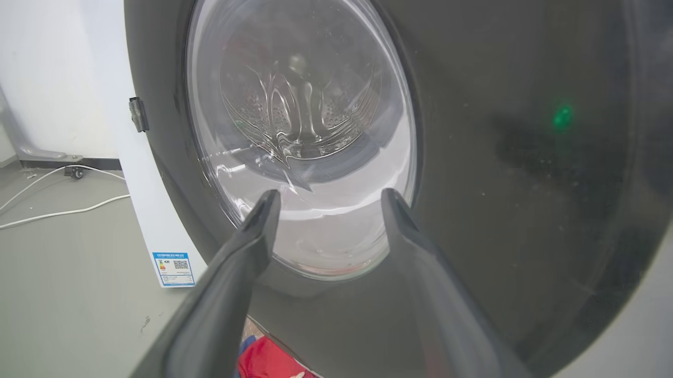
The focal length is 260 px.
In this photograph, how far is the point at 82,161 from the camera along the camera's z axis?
97.0 cm

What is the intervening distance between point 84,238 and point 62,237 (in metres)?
0.07

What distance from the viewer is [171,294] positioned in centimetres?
60.7

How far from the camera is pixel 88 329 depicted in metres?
0.52

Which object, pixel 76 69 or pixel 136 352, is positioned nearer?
pixel 136 352

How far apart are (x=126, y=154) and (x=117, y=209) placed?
592mm

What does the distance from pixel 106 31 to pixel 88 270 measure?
62.7 centimetres

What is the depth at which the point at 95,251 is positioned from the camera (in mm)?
686

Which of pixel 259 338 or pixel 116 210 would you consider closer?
pixel 259 338

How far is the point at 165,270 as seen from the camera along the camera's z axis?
559 millimetres

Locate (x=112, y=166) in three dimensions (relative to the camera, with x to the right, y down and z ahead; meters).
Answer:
(-0.904, -0.063, 1.023)

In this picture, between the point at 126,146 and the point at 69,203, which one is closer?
the point at 126,146

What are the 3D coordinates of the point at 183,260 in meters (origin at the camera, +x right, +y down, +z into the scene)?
(-0.324, 0.169, 0.550)

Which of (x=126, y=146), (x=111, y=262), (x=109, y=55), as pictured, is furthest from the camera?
(x=111, y=262)

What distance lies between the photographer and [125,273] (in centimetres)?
64.4

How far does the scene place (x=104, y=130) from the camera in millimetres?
938

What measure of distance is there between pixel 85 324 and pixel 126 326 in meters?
0.09

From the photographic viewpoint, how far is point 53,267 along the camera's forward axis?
62.6 cm

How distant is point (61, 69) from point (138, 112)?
2.731 feet

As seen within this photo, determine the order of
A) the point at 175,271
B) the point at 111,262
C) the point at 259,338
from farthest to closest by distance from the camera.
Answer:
the point at 111,262, the point at 175,271, the point at 259,338

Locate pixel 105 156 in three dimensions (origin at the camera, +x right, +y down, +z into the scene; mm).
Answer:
(-907, -103, 993)

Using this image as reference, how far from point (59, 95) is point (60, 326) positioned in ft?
2.60

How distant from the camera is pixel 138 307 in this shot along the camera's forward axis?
57.1 cm
